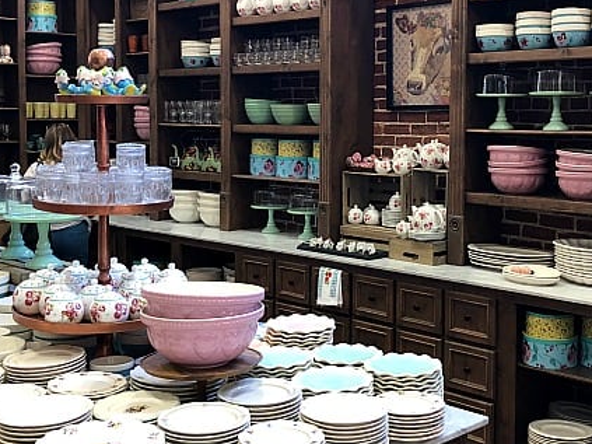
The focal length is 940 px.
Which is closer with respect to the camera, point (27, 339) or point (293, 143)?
point (27, 339)

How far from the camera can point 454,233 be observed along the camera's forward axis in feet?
14.7

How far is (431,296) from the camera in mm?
4249

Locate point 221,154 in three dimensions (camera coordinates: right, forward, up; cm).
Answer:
(-46, 586, 42)

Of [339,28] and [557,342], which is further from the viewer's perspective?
[339,28]

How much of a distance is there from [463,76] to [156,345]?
258 centimetres

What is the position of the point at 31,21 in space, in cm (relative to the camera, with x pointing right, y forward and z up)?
(-204, 741, 155)

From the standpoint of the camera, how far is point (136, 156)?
8.94 feet

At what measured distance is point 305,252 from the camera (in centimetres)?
494

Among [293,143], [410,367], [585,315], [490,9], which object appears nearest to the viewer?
[410,367]

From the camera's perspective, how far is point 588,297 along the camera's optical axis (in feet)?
12.2

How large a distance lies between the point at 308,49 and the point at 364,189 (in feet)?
2.79

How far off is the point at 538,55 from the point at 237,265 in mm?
2132

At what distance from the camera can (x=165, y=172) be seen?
268 centimetres

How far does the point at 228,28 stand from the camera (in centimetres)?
568

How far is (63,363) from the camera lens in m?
2.53

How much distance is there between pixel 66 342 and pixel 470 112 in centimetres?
237

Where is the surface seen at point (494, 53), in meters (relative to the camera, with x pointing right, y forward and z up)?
(0.91, 4.22, 0.77)

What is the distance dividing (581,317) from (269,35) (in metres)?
2.80

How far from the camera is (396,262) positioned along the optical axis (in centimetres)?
458

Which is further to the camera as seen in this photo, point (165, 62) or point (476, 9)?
point (165, 62)

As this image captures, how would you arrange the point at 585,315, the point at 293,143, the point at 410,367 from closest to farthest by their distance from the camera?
the point at 410,367 < the point at 585,315 < the point at 293,143

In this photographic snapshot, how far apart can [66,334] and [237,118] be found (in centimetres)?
338
